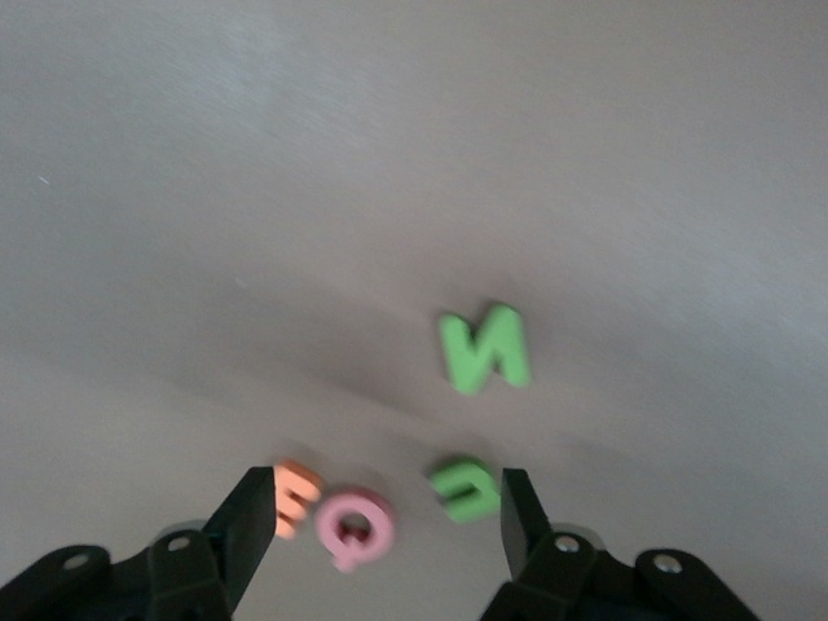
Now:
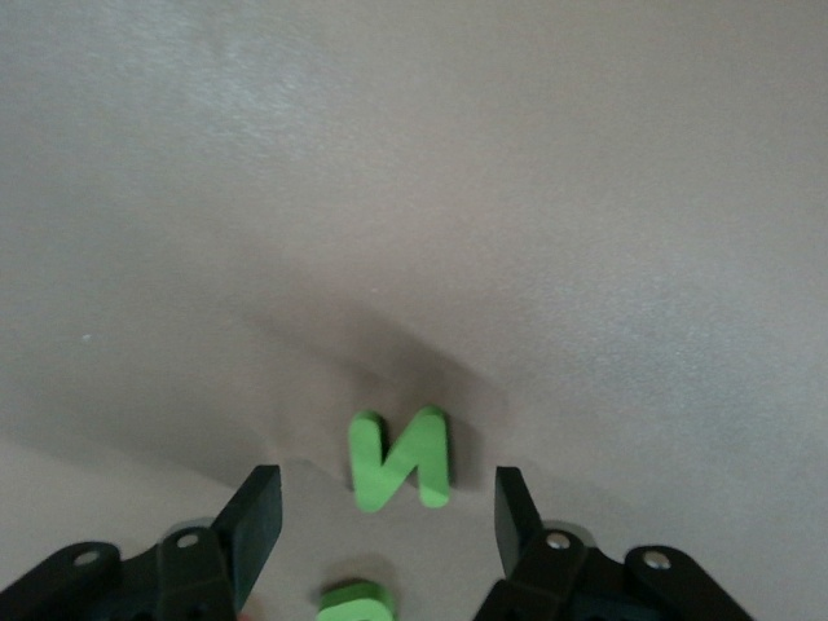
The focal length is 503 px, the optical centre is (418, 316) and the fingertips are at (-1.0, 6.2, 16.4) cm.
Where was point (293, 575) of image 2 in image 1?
[406, 452]
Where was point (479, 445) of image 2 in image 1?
[551, 337]
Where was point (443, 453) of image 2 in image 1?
[522, 345]
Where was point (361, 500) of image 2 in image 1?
[458, 382]
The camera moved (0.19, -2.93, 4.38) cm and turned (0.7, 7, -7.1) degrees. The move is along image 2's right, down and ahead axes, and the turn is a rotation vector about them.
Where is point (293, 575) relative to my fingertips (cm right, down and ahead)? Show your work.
Match in image 1: (406, 452)
Lens distortion: small
With the camera's turn undone = (406, 452) rotated by (-0.7, -7, 7.1) degrees = (327, 454)
Disparity in y = 454 - 575 = -121 px
Pixels from centre = 454 - 316 = 138 px
Depth = (focal length · move down - pixels from centre · move ahead) / disparity = (503 · (-2.93) - 138 · 4.38) / (-121) = (-1473.79 - 604.44) / (-121) = -2078.23 / (-121) = 17.2 cm
Right of the camera = (x - centre x) · depth / focal length = (293 - 418) · 17.2 / 503 = -4.3 cm
Down from the camera = (y - centre y) · depth / focal length = (575 - 316) · 17.2 / 503 = 8.9 cm
Offset = (right, down, depth) - fingertips = (-4.3, 8.9, 17.2) - (-1.0, 6.2, 16.4) = (-3.3, 2.7, 0.8) cm
Would the fingertips close on that exact spot? no
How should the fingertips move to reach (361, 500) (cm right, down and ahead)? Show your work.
Match in image 1: (458, 382)
Lens distortion: small
With the camera's turn undone = (458, 382) rotated by (-0.7, -7, 7.1) degrees = (388, 389)
Disparity in y = 389 - 500 = -111 px
Pixels from centre = 389 - 316 = 73 px
Depth = (focal length · move down - pixels from centre · move ahead) / disparity = (503 · (-2.93) - 73 · 4.38) / (-111) = (-1473.79 - 319.74) / (-111) = -1793.53 / (-111) = 16.2 cm
Right of the camera = (x - centre x) · depth / focal length = (361 - 418) · 16.2 / 503 = -1.8 cm
Down from the camera = (y - centre y) · depth / focal length = (500 - 316) · 16.2 / 503 = 5.9 cm
Offset = (right, down, depth) - fingertips = (-1.8, 5.9, 16.2) - (-1.0, 6.2, 16.4) = (-0.8, -0.3, -0.2) cm
Would the fingertips close on that exact spot? yes
